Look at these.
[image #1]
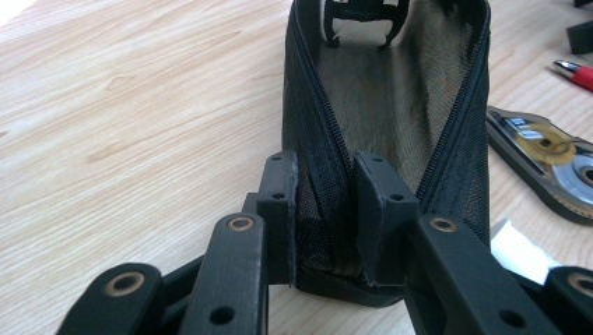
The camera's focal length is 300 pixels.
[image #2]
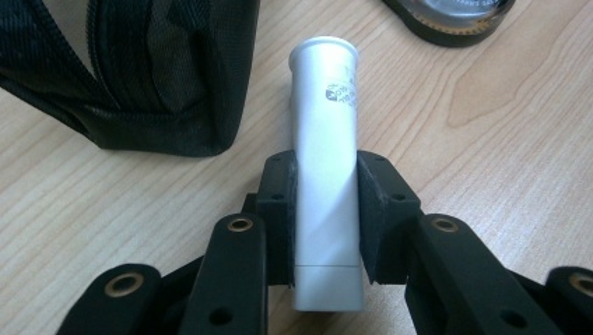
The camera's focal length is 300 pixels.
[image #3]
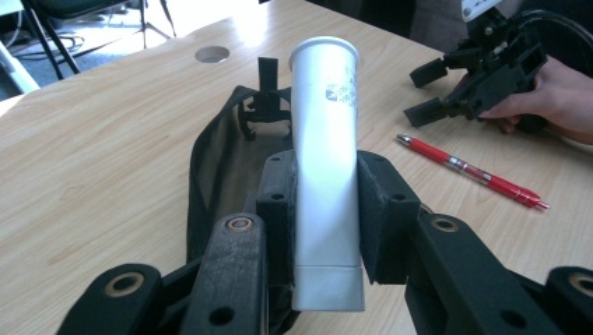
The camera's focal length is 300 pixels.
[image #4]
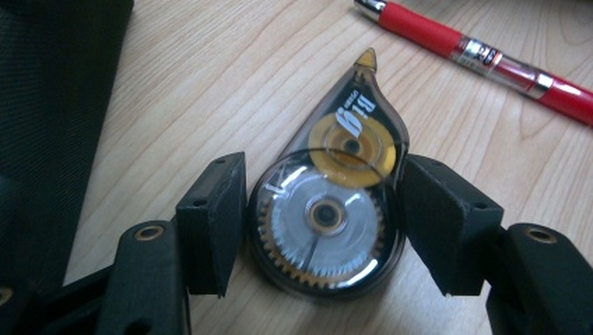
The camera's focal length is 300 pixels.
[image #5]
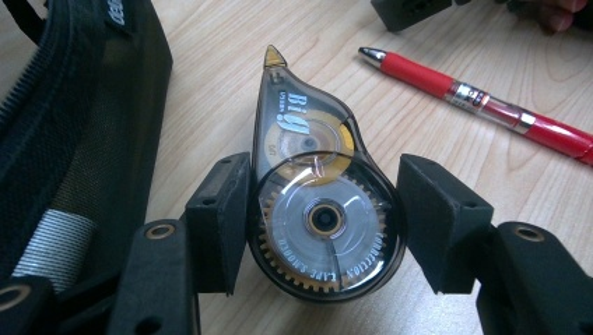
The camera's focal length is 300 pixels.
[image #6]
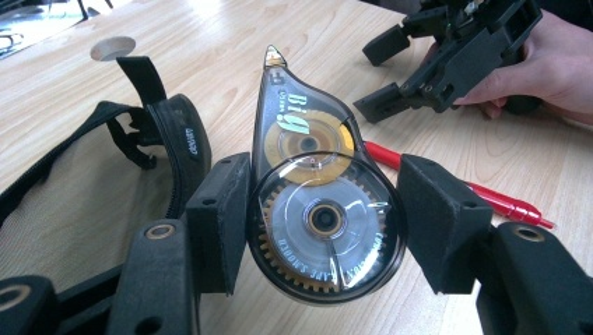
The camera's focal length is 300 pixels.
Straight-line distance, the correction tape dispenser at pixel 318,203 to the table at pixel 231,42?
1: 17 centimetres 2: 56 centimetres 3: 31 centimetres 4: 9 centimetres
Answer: 3
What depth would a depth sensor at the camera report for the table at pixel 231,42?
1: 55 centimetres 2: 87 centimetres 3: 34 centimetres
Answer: 3
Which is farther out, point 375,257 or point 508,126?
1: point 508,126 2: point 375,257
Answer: 1
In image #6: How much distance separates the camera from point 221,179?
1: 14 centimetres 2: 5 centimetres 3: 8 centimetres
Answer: 3
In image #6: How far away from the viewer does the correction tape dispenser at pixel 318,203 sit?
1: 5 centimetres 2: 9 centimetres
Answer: 2
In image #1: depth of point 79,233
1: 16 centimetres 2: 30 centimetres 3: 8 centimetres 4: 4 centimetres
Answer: 1
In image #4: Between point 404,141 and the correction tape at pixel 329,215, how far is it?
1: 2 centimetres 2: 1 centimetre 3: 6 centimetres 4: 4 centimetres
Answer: 4
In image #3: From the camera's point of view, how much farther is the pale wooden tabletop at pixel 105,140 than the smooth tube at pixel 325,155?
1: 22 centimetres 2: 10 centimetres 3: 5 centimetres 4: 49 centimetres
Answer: 1
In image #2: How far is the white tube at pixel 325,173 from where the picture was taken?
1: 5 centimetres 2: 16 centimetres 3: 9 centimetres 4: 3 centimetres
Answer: 3
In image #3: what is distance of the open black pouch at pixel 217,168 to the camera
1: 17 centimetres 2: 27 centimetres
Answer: 2
